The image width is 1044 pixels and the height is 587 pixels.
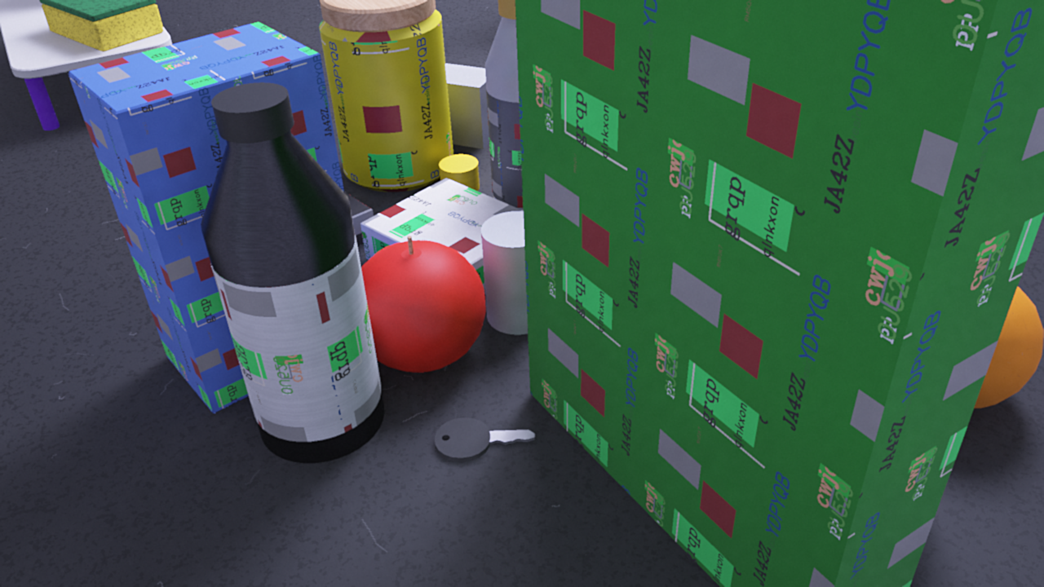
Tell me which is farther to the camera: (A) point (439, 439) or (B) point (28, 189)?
(B) point (28, 189)

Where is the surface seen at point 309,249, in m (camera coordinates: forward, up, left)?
(0.365, 0.018, 0.088)

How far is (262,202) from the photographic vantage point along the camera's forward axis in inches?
13.99

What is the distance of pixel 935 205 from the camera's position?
0.21 meters

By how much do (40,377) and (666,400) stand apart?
0.35m

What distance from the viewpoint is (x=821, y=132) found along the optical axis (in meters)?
0.24

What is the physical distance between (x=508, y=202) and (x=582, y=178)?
0.25m

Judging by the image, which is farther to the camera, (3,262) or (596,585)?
(3,262)

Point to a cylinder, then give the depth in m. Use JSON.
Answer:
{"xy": [461, 170], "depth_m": 0.628}

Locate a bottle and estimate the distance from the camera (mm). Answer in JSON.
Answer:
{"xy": [290, 283], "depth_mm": 369}

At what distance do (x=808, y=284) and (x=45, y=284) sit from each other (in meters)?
0.49

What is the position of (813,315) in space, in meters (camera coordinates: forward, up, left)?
(0.262, -0.007, -0.087)

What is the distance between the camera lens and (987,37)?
0.617 feet

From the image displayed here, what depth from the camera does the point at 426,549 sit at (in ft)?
1.26

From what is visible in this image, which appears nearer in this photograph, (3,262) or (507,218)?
(507,218)

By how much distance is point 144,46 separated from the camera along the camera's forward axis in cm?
74.5

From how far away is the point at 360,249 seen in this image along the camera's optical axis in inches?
23.07

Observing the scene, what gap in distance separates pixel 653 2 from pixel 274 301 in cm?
19.9

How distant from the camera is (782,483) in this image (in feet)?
1.00
